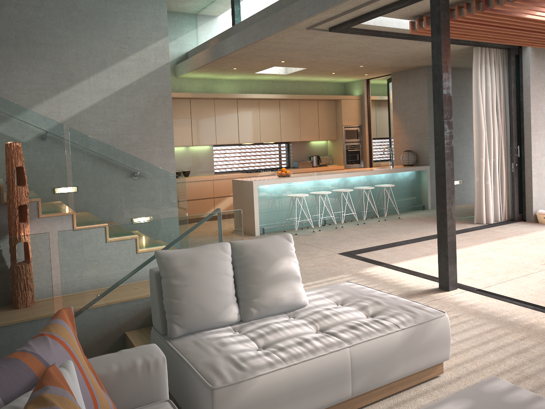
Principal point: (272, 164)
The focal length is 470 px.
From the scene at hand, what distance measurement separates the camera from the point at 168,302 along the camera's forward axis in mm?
2693

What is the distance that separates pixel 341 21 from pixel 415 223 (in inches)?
157

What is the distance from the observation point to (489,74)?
783 cm

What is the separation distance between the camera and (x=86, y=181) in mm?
5123

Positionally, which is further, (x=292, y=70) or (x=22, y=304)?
(x=292, y=70)

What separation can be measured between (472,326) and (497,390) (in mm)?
1483

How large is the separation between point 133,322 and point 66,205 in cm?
223

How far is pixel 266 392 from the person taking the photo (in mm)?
2229

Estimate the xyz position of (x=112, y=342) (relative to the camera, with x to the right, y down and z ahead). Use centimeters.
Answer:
(-110, 122, 322)

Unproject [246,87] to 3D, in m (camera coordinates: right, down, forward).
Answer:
(-0.59, -1.74, 10.53)

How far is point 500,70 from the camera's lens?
8.00 metres

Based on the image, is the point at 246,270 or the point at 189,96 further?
the point at 189,96

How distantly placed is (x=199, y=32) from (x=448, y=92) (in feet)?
21.6

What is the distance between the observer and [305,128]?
35.7 ft

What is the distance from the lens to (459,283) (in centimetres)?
471

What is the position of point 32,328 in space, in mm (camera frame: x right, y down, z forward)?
(-1517, 1036, 2977)

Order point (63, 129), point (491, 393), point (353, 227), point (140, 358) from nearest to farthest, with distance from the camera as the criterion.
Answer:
point (140, 358)
point (491, 393)
point (63, 129)
point (353, 227)

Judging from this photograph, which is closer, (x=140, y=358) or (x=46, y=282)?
(x=140, y=358)

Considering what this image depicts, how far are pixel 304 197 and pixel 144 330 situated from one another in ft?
15.6

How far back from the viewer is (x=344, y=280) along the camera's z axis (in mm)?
4993

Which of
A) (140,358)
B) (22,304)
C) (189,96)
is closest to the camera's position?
(140,358)

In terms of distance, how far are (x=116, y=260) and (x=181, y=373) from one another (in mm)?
1079

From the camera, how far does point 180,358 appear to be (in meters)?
2.46
